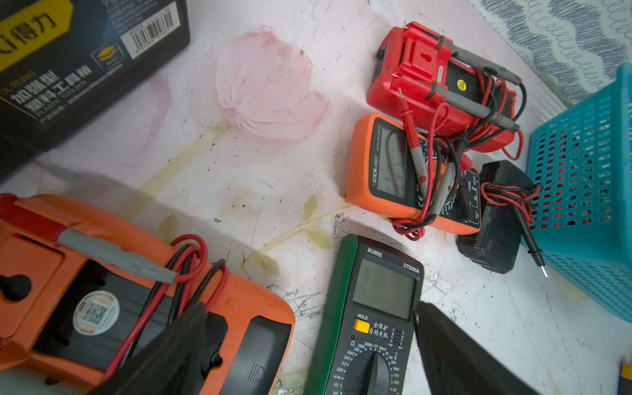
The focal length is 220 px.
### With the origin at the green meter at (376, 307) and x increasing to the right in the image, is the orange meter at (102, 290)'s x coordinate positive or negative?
negative

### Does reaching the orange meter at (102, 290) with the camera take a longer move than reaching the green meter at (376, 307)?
no

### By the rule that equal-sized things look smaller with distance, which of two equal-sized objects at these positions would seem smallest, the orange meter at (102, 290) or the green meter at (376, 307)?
the green meter

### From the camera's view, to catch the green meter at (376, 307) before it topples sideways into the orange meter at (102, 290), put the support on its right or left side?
left

